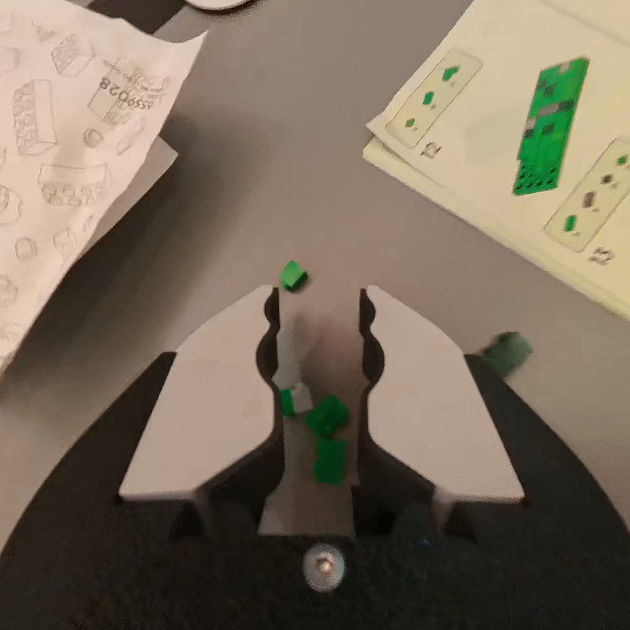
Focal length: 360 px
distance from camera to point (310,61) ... 18.3 centimetres.
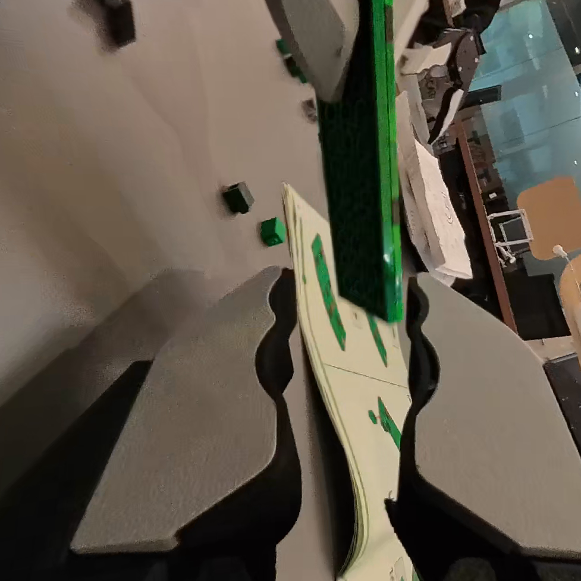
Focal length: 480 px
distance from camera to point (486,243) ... 184.3 centimetres.
